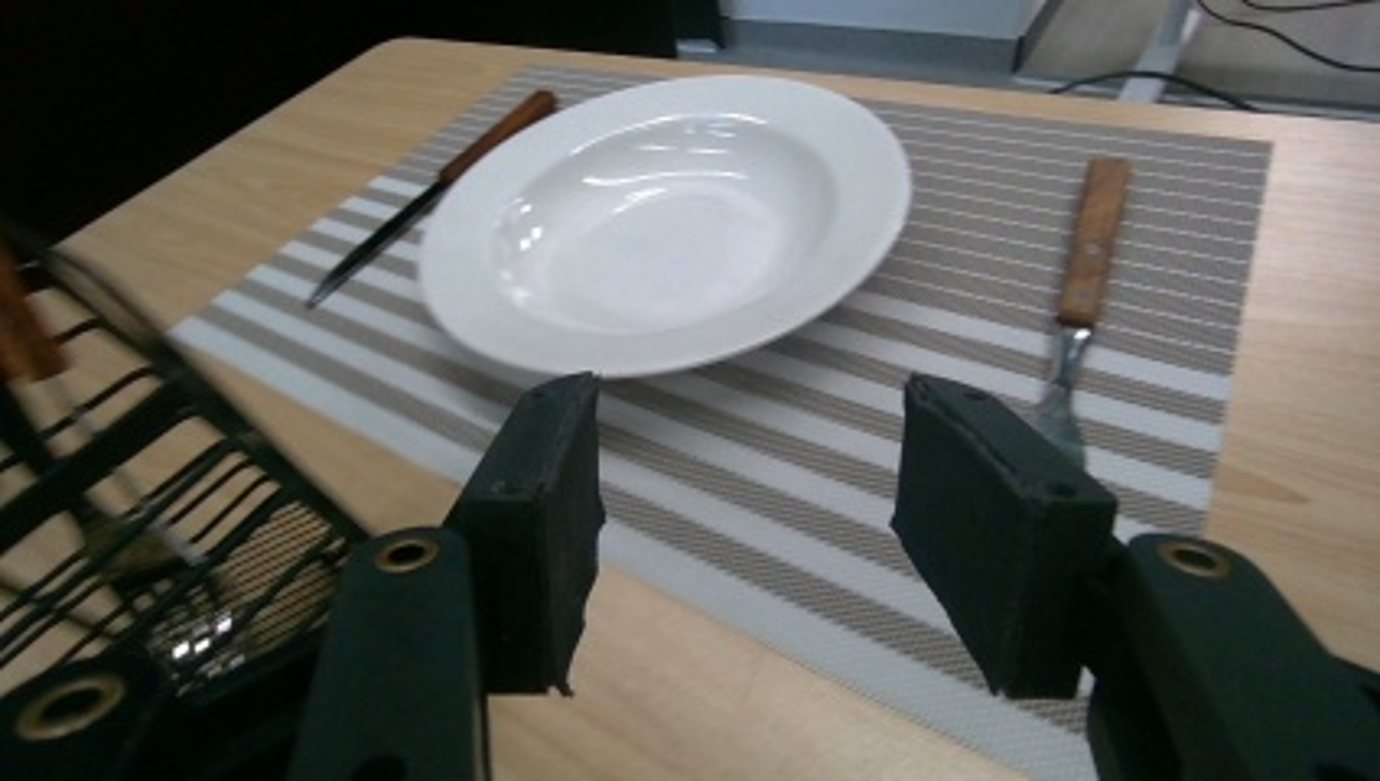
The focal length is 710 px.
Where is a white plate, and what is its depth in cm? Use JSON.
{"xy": [668, 222], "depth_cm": 34.0}
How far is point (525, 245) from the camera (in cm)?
33.3
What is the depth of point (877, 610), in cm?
20.5
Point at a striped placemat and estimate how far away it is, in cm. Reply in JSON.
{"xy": [978, 258], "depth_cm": 29.6}
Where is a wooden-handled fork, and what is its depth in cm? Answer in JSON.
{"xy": [1082, 258], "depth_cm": 27.0}
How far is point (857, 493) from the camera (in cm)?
23.2
